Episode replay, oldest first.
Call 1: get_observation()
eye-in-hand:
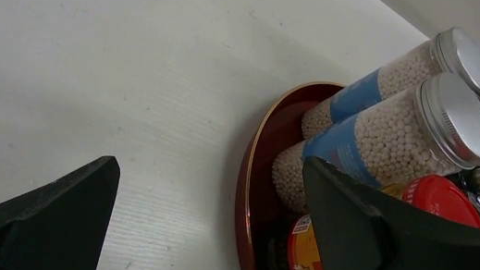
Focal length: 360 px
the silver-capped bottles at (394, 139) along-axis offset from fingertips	1.9 inches
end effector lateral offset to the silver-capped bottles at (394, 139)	4.3 inches to the right
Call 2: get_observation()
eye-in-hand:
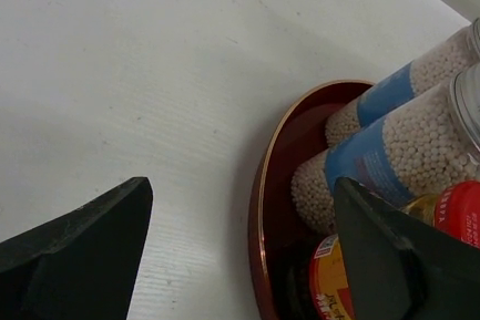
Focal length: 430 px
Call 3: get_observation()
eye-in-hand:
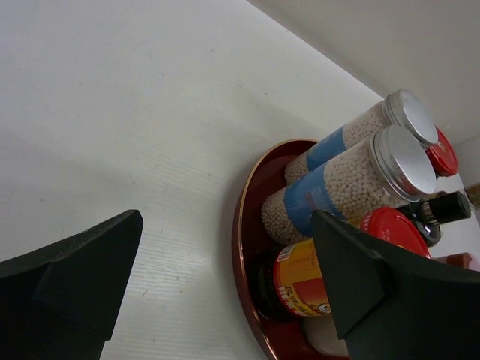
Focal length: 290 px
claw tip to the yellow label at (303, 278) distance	3.7 inches
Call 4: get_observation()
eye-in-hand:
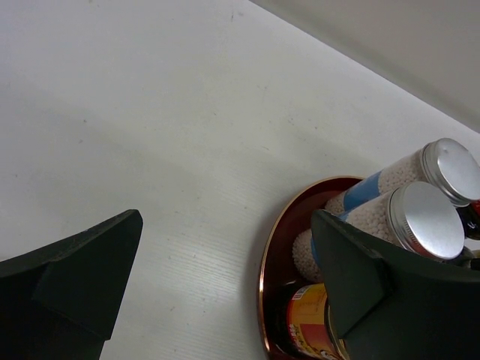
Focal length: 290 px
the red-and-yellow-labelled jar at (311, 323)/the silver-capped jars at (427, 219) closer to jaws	The red-and-yellow-labelled jar
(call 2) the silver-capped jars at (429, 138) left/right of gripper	Right
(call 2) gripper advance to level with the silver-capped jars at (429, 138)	2.3 inches
